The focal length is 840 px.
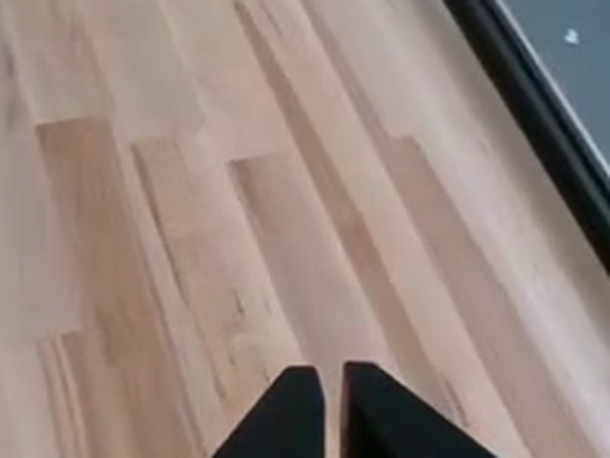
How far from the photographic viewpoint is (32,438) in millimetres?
341

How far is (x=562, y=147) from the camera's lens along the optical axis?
0.492 m

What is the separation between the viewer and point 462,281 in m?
0.441

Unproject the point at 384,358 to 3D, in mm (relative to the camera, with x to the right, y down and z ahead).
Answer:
(38, 63, 405)

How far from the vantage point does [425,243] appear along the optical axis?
447 mm

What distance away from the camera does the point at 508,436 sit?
1.313 feet

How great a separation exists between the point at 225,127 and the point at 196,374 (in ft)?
0.473

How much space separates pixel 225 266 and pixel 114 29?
0.161m

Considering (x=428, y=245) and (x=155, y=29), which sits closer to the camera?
(x=428, y=245)

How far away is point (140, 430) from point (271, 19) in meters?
0.267

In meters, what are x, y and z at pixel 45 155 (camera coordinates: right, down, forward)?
(-0.132, -0.037, 0.417)

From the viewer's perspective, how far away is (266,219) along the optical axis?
0.430m

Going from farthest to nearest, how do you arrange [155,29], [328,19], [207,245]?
[328,19], [155,29], [207,245]

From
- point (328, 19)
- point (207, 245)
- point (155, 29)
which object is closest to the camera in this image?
point (207, 245)

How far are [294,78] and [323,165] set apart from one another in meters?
0.062

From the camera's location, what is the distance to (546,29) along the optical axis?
1.945m

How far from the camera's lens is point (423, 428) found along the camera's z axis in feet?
0.275

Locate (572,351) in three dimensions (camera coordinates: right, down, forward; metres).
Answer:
(0.135, 0.063, 0.435)

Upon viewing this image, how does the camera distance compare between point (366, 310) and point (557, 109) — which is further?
point (557, 109)

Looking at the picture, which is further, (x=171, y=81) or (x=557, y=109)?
(x=557, y=109)

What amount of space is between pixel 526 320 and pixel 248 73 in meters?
0.203

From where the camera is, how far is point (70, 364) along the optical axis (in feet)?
1.190

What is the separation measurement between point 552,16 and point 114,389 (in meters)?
1.827
